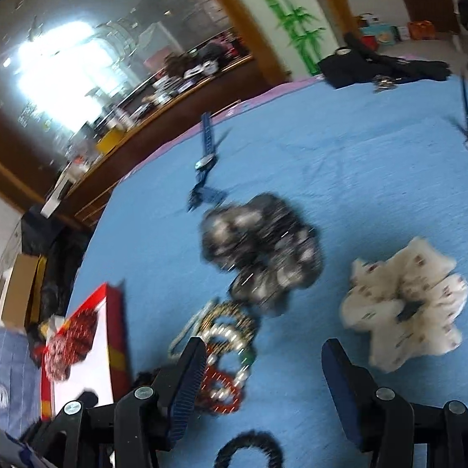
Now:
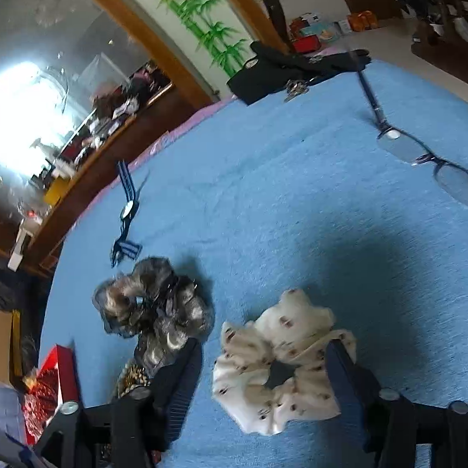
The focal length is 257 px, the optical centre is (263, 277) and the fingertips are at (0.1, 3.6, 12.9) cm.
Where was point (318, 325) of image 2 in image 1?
[445, 267]
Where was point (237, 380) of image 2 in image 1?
[378, 307]
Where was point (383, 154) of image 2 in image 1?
out of view
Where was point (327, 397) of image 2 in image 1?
[447, 331]
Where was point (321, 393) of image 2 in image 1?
[444, 326]
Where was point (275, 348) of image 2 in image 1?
[406, 284]
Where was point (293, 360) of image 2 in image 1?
[424, 294]
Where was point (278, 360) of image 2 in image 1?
[411, 294]
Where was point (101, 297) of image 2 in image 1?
[209, 222]
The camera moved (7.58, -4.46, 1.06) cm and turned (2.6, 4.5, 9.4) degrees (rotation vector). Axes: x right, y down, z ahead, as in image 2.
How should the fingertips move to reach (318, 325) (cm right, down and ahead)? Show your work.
Match in image 1: (445, 267)
Lens distortion: too large to triangulate
Depth by eye ≈ 13.5 cm
Right of the camera = (x − centre x) × depth ÷ focal length = (318 − 263) × 13.5 ÷ 257 = 2.9 cm
Down from the camera = (y − centre y) × depth ÷ focal length = (325 − 277) × 13.5 ÷ 257 = 2.5 cm
Offset = (right, down, depth) − fingertips = (2.9, 2.5, 13.5) − (0.1, 3.6, 12.9) = (2.8, -1.1, 0.6) cm
If I closed now, would that point be between the fingertips? maybe
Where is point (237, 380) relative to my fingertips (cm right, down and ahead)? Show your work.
Match in image 1: (378, 307)
Lens distortion: too large to triangulate
Depth by eye ≈ 13.8 cm
Right of the camera ≈ -1.4 cm
Down from the camera ≈ 5.9 cm
Offset = (right, down, depth) − fingertips = (-1.4, 5.9, 13.8) − (0.1, 3.6, 12.9) = (-1.5, 2.3, 0.9) cm
If I closed now, would that point be between the fingertips? no
